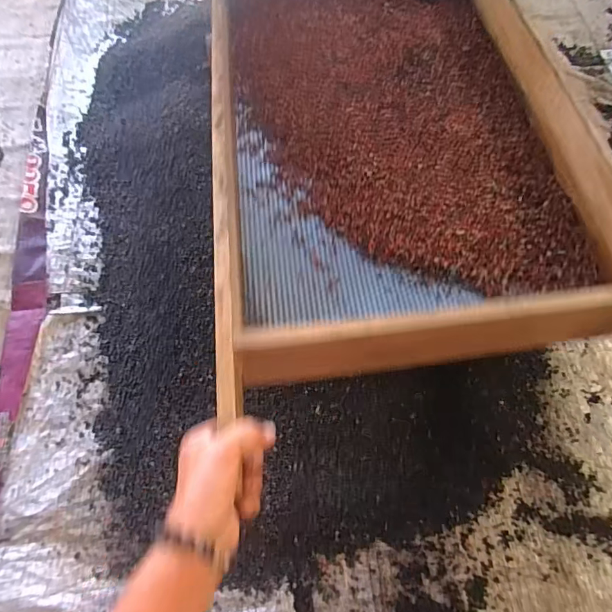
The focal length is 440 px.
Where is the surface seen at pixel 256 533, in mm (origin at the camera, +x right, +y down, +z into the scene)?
(-60, 291, 578)

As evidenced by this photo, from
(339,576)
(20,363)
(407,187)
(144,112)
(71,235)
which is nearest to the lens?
(339,576)

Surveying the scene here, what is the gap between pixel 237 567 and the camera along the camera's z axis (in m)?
0.57

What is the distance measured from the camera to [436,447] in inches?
24.02

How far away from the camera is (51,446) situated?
0.66m

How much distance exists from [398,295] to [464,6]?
622mm

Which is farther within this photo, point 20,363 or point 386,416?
point 20,363

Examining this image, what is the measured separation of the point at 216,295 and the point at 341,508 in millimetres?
336

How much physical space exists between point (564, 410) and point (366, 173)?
457mm

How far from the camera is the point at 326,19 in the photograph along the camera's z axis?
0.79 m

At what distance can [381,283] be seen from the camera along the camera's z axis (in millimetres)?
566

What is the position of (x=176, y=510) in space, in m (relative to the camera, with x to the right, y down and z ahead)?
(-0.092, 0.147, 0.331)

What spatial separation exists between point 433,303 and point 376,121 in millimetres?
315

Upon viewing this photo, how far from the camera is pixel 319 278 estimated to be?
0.57 meters

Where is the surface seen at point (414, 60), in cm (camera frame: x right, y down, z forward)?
(18.9, -42.6, 72.5)

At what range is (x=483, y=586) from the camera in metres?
0.54

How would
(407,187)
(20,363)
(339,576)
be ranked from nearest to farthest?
(339,576) → (407,187) → (20,363)

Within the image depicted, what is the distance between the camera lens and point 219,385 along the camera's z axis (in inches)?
15.72

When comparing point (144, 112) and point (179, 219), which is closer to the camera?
point (179, 219)

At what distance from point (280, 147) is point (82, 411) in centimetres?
49.0

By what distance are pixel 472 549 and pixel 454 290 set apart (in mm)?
336

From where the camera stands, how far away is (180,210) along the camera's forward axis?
0.76m
